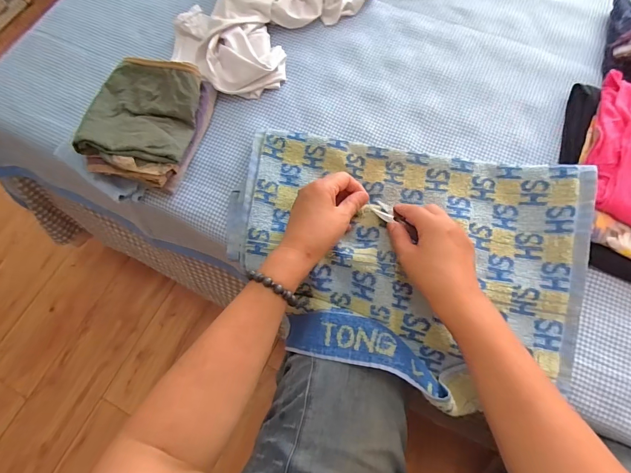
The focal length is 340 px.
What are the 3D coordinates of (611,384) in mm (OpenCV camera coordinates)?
(325, 162, 374)

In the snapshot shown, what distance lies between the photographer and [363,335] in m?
0.372

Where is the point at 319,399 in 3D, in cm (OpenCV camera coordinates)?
(0.4, 17.6, 36.7)

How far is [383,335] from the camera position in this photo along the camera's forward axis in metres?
0.364

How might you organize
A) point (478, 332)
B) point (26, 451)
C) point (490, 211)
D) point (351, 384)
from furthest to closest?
point (26, 451) > point (490, 211) > point (351, 384) > point (478, 332)

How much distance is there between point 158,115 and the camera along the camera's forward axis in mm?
431

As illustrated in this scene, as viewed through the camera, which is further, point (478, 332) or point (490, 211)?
point (490, 211)

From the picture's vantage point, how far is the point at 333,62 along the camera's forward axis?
516 mm

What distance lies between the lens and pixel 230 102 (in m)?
0.491

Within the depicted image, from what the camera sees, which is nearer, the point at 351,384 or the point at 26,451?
the point at 351,384

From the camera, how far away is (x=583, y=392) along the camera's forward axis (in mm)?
370

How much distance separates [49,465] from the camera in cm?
81.5

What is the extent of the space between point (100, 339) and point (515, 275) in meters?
0.956

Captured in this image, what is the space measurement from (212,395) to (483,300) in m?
0.262

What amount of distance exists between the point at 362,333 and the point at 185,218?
0.894 ft

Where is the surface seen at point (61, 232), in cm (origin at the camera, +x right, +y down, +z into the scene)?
(-54.8, -0.8, 73.3)

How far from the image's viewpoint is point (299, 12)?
516 millimetres

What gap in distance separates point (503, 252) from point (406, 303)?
0.434 ft

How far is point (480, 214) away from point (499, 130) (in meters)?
0.140

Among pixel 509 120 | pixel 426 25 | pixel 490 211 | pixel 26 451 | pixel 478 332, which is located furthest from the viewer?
pixel 26 451

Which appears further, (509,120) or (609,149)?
(509,120)

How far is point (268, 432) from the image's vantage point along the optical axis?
15.46 inches

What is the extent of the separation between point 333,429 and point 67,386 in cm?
82.3
